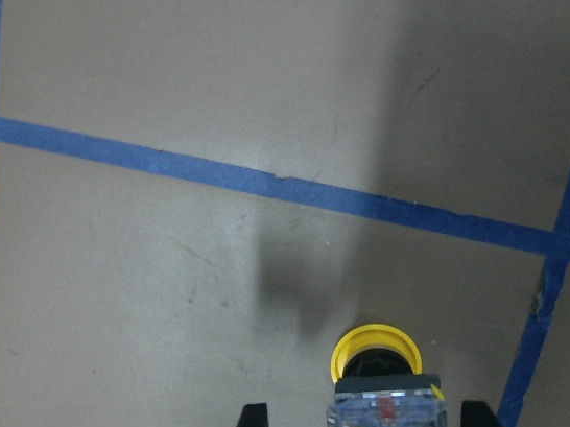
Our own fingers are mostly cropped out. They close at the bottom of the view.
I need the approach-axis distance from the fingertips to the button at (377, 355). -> 2.8 cm
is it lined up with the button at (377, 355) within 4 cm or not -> yes
